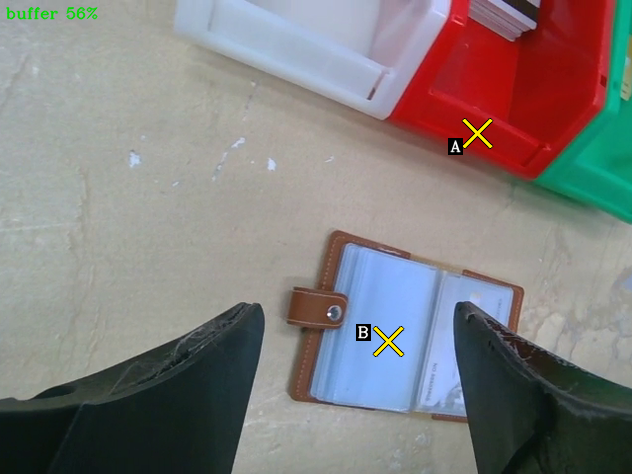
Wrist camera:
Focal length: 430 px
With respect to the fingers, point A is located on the right.
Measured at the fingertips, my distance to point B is 124 mm.
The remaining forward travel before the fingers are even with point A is 149 mm.
